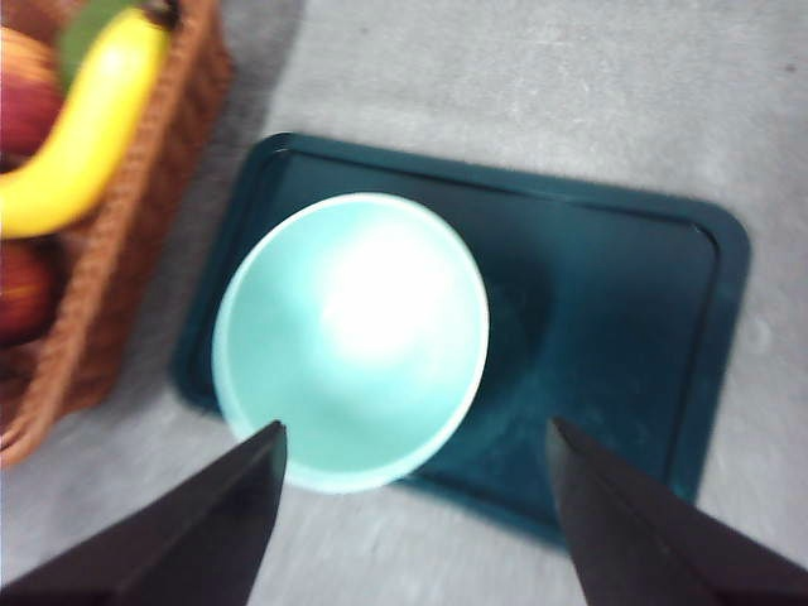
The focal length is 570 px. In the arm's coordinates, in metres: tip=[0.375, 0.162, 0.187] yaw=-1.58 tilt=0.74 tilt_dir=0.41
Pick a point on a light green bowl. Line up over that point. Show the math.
Light green bowl: at (351, 331)
Spot straight below the gripper: (529, 458)
Error right in the picture ≈ -0.086 m
Error up in the picture ≈ 0.063 m
Picture right, in the arm's axes = (cos(yaw), sin(yaw)) = (cos(-1.58), sin(-1.58)) = (-0.009, -1.000)
Picture up, in the arm's axes = (-sin(yaw), cos(yaw)) = (1.000, -0.009)
Move = error right × picture right + error up × picture up = -0.086 × (-0.009, -1.000) + 0.063 × (1.000, -0.009) = (0.064, 0.085) m
New position = tip + move = (0.375, 0.162) + (0.064, 0.085) = (0.439, 0.247) m
Distance to move = √(0.064² + 0.085²) = 0.106 m
Already lined up (within 0.02 m)? 0.106 ≥ 0.02, so no
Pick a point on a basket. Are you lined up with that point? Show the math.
Basket: at (63, 373)
Spot straight below the gripper: (529, 458)
Error right in the picture ≈ -0.207 m
Error up in the picture ≈ 0.038 m
Picture right, in the arm's axes = (cos(yaw), sin(yaw)) = (cos(-1.58), sin(-1.58)) = (-0.009, -1.000)
Picture up, in the arm's axes = (-sin(yaw), cos(yaw)) = (1.000, -0.009)
Move = error right × picture right + error up × picture up = -0.207 × (-0.009, -1.000) + 0.038 × (1.000, -0.009) = (0.040, 0.207) m
New position = tip + move = (0.375, 0.162) + (0.040, 0.207) = (0.415, 0.369) m
Distance to move = √(0.040² + 0.207²) = 0.211 m
Lined up (within 0.02 m)? 0.211 ≥ 0.02, so no
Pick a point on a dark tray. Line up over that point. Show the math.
Dark tray: at (615, 284)
Spot straight below the gripper: (529, 458)
Error right in the picture ≈ 0.044 m
Error up in the picture ≈ 0.077 m
Picture right, in the arm's axes = (cos(yaw), sin(yaw)) = (cos(-1.58), sin(-1.58)) = (-0.009, -1.000)
Picture up, in the arm's axes = (-sin(yaw), cos(yaw)) = (1.000, -0.009)
Move = error right × picture right + error up × picture up = 0.044 × (-0.009, -1.000) + 0.077 × (1.000, -0.009) = (0.077, -0.045) m
New position = tip + move = (0.375, 0.162) + (0.077, -0.045) = (0.452, 0.117) m
Distance to move = √(0.077² + (-0.045)²) = 0.089 m
Already lined up (within 0.02 m)? 0.089 ≥ 0.02, so no
